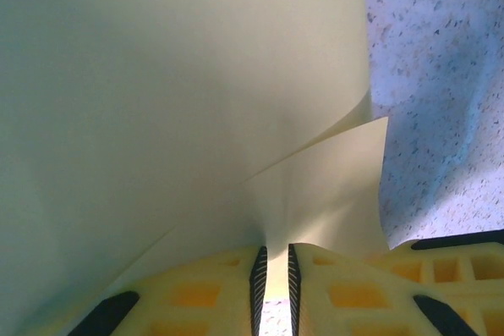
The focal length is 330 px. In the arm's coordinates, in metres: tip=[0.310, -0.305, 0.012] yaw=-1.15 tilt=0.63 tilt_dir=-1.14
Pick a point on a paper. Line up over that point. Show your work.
Paper: pixel (169, 86)
Spot straight below the gripper: (271, 254)
Gap right in the image: about -0.022 m
Gap up in the image: about 0.054 m
Image right, in the arm's axes = (cos(yaw), sin(yaw)) = (cos(-1.15), sin(-1.15)) = (0.408, -0.913)
Image up, in the arm's axes = (-sin(yaw), cos(yaw)) = (0.913, 0.408)
Move = gap right * image right + gap up * image up = -0.022 * (0.408, -0.913) + 0.054 * (0.913, 0.408) = (0.040, 0.042) m
New position = tip + move = (0.310, -0.305) + (0.040, 0.042) = (0.350, -0.263) m
Distance to move = sqrt(0.040^2 + 0.042^2) = 0.058 m
Already lined up (within 0.02 m)? 0.058 >= 0.02, so no
